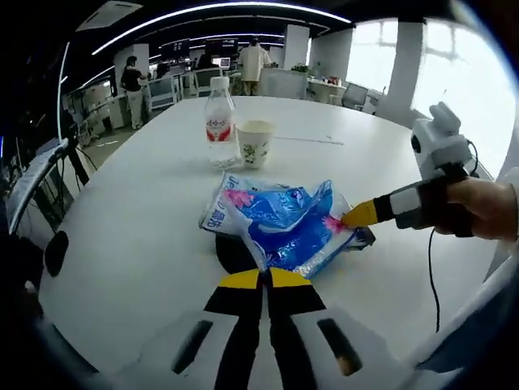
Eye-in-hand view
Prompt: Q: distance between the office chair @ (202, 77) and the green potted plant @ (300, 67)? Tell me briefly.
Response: Looks like 2068 mm.

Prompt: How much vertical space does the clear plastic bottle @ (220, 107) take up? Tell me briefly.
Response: It's 165 mm tall.

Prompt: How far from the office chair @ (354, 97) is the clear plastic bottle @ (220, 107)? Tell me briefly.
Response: About 3041 mm.

